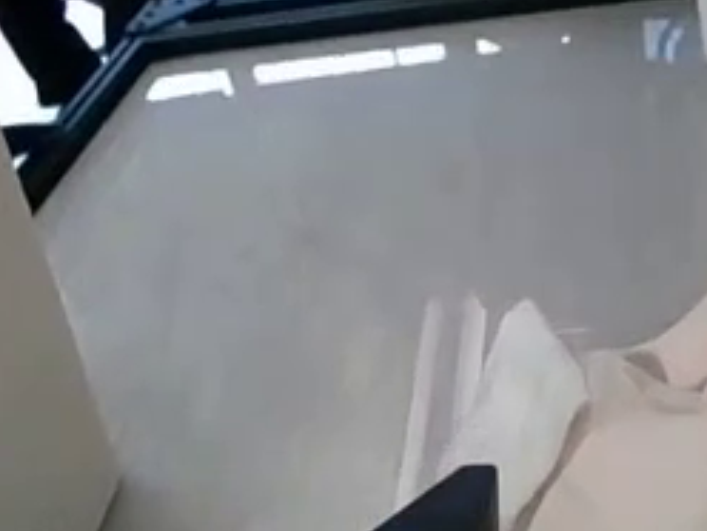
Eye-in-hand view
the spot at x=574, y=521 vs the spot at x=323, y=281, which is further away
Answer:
the spot at x=323, y=281
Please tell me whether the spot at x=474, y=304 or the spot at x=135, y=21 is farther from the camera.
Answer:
the spot at x=135, y=21
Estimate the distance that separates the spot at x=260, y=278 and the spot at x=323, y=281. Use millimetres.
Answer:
around 38 millimetres
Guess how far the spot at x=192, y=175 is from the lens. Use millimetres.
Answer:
around 626 millimetres
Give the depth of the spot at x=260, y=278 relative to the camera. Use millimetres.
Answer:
around 514 millimetres
